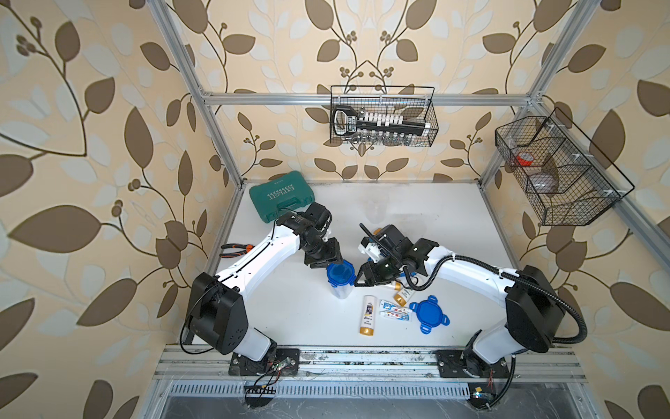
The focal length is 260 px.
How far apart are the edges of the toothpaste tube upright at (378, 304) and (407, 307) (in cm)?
9.7
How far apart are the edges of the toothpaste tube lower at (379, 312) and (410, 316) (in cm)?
9.8
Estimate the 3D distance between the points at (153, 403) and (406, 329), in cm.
74.5
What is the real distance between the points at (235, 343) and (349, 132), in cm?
70.0
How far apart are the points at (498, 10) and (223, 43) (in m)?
0.842
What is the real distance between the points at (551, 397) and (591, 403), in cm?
10.8
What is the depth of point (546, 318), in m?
0.457
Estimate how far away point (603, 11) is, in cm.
70.2
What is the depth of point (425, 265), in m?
0.588
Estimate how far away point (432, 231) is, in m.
1.065
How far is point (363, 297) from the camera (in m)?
0.892
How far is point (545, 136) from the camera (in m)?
0.846
